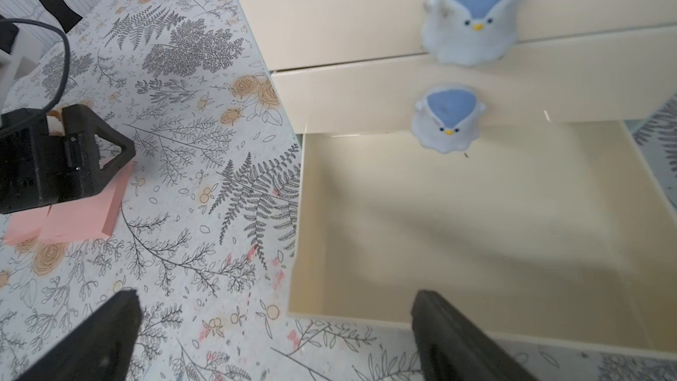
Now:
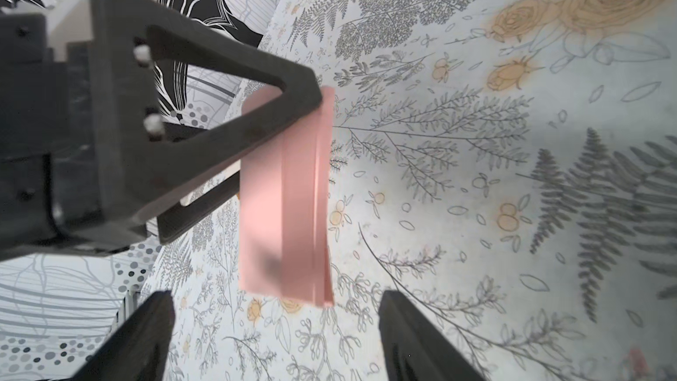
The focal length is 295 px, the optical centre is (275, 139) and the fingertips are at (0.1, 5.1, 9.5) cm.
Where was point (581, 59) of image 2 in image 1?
[258, 116]
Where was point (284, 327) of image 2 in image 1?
[32, 288]
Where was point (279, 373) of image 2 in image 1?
[16, 327]
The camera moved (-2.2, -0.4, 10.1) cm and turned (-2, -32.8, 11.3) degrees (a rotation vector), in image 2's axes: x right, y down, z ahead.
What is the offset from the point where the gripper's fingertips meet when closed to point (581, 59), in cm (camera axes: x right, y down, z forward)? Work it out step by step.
Match in image 1: (258, 116)
Lens distortion: small
With the camera's turn undone = (258, 116) rotated by (2, 32.8, -11.3) degrees = (434, 87)
Disparity in x = 434 - 581 = -147 px
Pixels from centre = 434 - 275 = 159 px
Depth = (focal length × move right - pixels from centre × move ahead) / disparity = (295 × (-2.2) - 159 × 10.1) / (-147) = (-649 - 1605.9) / (-147) = -2254.9 / (-147) = 15.3 cm
Right of the camera ≈ 15.9 cm
Down from the camera ≈ -3.9 cm
From the fingertips = (right, down, depth) - fingertips = (15.9, -3.9, 15.3) - (0.1, 5.1, 9.5) = (15.8, -9.0, 5.8) cm
Would closing now pinch that exact spot? no
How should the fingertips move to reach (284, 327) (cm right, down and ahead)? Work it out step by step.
Match in image 1: (32, 288)
Lens distortion: small
With the camera's turn undone = (32, 288) rotated by (2, 32.8, -11.3) degrees = (265, 267)
Disparity in y = 267 - 327 = -60 px
Pixels from centre = 267 - 139 = 128 px
Depth = (focal length × move down - pixels from centre × move ahead) / disparity = (295 × (-0.4) - 128 × 10.1) / (-60) = (-118 - 1292.8) / (-60) = -1410.8 / (-60) = 23.5 cm
Right of the camera ≈ 0.7 cm
Down from the camera ≈ 14.0 cm
From the fingertips = (right, down, depth) - fingertips = (0.7, 14.0, 23.5) - (0.1, 5.1, 9.5) = (0.6, 8.9, 14.0) cm
Would closing now pinch that exact spot? no
